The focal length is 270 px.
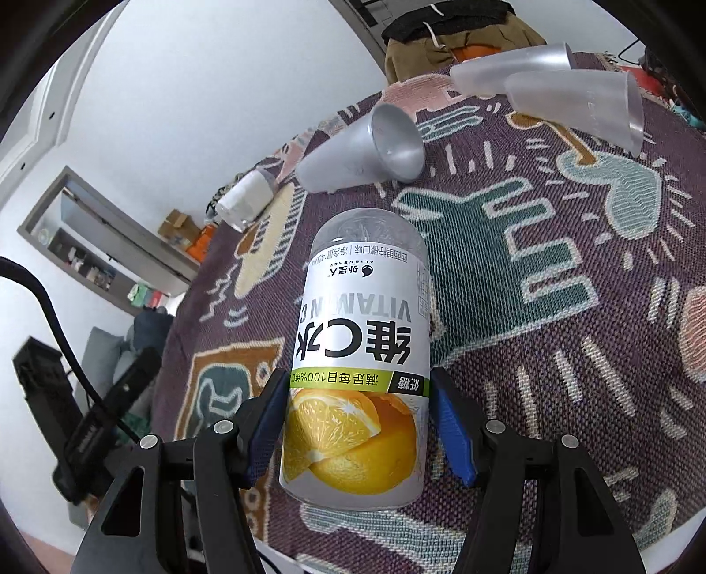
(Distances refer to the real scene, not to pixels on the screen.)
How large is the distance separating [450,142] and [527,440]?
300 mm

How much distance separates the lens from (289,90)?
1.251 m

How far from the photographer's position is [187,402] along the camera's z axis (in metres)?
0.287

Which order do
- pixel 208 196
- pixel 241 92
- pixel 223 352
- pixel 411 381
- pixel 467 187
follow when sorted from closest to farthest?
pixel 411 381
pixel 467 187
pixel 223 352
pixel 241 92
pixel 208 196

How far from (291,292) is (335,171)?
0.460ft

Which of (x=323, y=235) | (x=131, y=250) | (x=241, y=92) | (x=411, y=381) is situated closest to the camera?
(x=411, y=381)

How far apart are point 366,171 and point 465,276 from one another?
14.6 centimetres

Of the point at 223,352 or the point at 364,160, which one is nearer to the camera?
the point at 364,160

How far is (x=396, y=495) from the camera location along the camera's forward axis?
78mm

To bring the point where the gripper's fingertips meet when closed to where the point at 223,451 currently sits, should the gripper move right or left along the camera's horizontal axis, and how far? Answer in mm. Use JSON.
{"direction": "left", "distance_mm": 39}

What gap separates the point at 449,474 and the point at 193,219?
2.748 metres

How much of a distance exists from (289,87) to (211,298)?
5.190 feet

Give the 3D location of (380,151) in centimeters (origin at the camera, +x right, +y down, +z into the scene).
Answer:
(2.2, -14.4, 22.9)

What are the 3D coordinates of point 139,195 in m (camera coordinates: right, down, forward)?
(-2.065, -1.024, 1.808)

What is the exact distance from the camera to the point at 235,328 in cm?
29.7

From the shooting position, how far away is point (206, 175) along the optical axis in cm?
175.9

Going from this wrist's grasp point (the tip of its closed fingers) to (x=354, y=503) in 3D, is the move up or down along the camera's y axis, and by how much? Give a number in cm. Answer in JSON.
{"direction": "down", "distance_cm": 3.1}

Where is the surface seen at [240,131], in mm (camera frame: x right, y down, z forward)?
(-803, -1187, 1472)

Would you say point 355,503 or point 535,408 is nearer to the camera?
point 355,503

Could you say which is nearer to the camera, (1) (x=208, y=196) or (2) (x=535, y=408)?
(2) (x=535, y=408)

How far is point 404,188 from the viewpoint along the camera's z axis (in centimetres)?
25.6

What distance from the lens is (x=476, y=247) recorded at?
0.180 metres

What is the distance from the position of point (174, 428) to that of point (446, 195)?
1.351 feet

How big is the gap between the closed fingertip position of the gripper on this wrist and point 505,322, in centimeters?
9.3

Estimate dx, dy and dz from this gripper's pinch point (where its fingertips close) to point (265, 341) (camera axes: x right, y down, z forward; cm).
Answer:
(-9.2, 0.1, 12.7)

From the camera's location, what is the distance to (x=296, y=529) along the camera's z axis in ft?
0.471

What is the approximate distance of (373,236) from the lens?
0.114 meters
